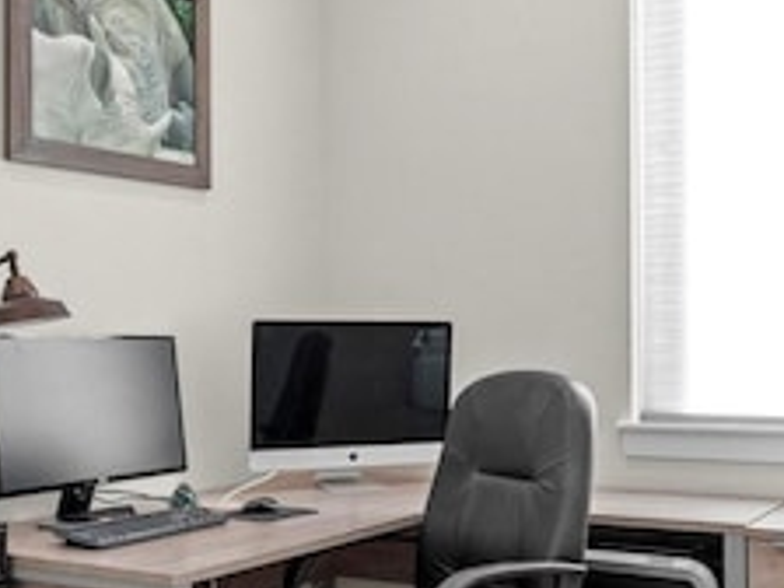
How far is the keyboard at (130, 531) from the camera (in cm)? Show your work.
Opposite edges: (58, 536), (228, 519)
True size ≈ 37.5 cm
Apparent size = sqrt((228 - 58)^2 + (536 - 519)^2) = 171 px
Focal length ≈ 1160 px
Distance = focal length * true size / apparent size = 1160 * 37.5 / 171 = 254.4 cm
